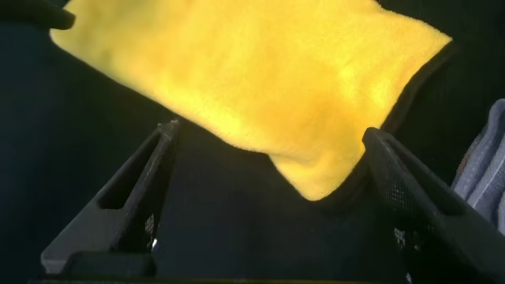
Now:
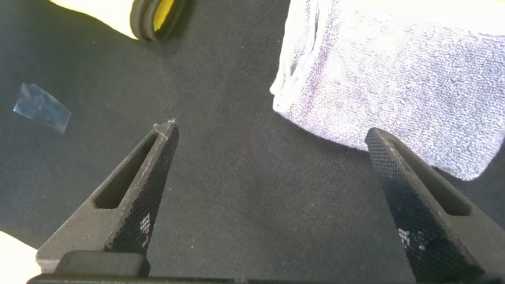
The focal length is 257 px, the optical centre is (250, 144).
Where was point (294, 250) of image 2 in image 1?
out of view
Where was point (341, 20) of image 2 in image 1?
out of view
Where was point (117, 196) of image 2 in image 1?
on the gripper
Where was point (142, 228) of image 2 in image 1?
on the gripper
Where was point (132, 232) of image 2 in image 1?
on the gripper
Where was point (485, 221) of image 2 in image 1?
on the gripper
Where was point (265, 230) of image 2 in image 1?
out of view
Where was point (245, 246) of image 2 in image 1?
out of view
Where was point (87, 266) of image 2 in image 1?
on the gripper
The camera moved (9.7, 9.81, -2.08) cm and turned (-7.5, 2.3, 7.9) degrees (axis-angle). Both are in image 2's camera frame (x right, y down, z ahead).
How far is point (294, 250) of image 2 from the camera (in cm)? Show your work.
Match in image 1: out of view, so can't triangulate
Depth by eye ≈ 23.1 cm
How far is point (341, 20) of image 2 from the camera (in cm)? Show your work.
Match in image 1: out of view, so can't triangulate
Depth by eye ≈ 17.3 cm
